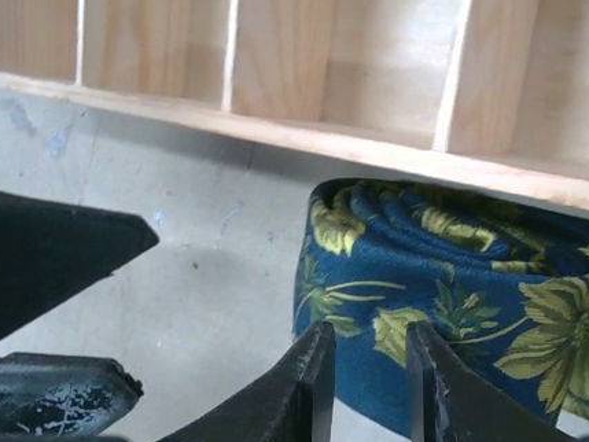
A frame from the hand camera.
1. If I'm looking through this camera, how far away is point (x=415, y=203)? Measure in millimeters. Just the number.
182
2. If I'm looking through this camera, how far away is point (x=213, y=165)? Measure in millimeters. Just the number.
276
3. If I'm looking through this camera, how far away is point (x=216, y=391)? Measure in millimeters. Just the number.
290
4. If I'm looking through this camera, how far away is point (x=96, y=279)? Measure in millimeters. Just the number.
225
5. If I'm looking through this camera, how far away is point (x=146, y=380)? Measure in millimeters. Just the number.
322
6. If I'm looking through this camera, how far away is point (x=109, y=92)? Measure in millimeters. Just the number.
229
